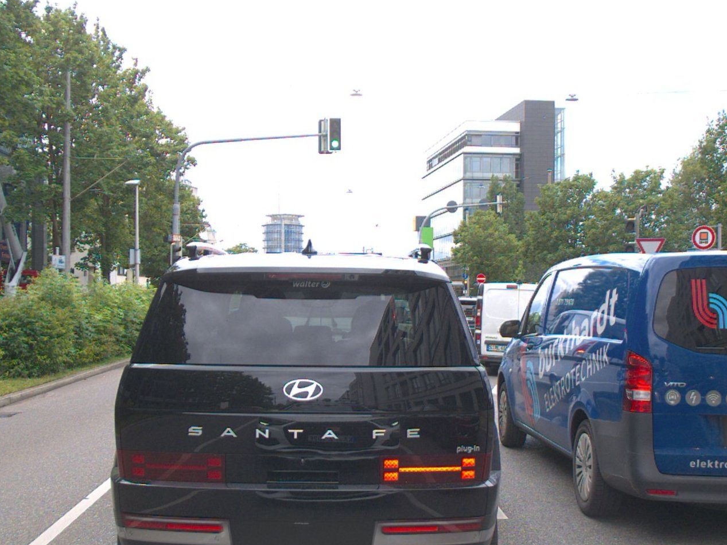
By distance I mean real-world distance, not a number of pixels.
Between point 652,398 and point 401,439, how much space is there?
256 cm

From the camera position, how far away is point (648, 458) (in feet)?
18.8

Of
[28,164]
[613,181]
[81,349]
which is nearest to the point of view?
[81,349]

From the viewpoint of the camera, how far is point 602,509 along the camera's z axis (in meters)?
6.41

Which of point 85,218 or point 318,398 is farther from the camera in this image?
point 85,218

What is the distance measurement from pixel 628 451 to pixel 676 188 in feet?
181

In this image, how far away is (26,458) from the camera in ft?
29.5

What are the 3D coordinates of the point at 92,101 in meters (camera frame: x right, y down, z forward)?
(-12.81, -7.68, 43.71)

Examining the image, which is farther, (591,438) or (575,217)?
(575,217)

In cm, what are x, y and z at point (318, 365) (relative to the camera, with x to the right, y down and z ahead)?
(-19, 38, 396)

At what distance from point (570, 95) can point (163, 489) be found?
37333 mm

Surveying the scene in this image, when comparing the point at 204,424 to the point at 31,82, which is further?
the point at 31,82

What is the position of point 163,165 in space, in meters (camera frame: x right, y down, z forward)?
(-10.25, -5.23, 47.50)

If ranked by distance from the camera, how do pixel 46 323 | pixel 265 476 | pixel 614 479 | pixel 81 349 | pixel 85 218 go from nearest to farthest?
pixel 265 476 → pixel 614 479 → pixel 46 323 → pixel 81 349 → pixel 85 218

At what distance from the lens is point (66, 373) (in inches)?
699

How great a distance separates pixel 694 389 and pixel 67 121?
37.2 meters

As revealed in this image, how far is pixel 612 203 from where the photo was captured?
58.2m

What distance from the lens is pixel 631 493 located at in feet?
20.5

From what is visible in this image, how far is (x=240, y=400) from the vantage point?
3.79 metres

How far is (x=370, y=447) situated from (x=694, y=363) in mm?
2826

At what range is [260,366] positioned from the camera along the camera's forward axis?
3.92m

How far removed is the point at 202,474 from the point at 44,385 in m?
13.1

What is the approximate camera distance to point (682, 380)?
226 inches
